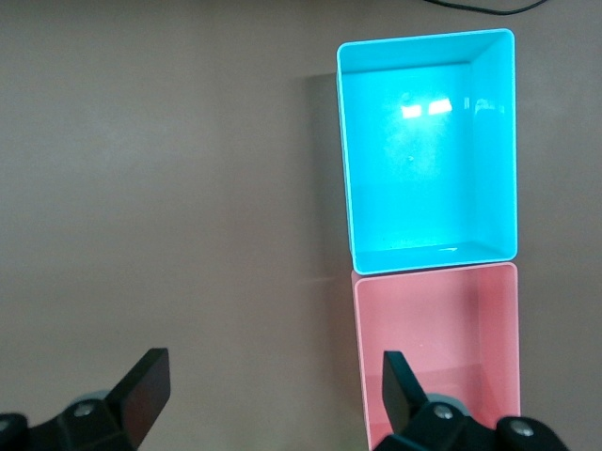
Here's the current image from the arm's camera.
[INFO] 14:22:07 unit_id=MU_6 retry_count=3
How far away does the blue bin @ x=428, y=150 sit from the point where this was shot in mm? No need to be exact. Reply in plain English. Around 597 millimetres.
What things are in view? A blue bin, a pink bin, two black gripper fingers and part of a black cable are on or above a grey surface.
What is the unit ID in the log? The unit ID is MU_6.
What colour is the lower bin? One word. Pink
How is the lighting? Soft, with small bright reflections
Depth estimate for the pink bin @ x=442, y=348, please. (in mm) No need to be exact. Reply in plain English. The camera is 642 millimetres from the pink bin @ x=442, y=348.
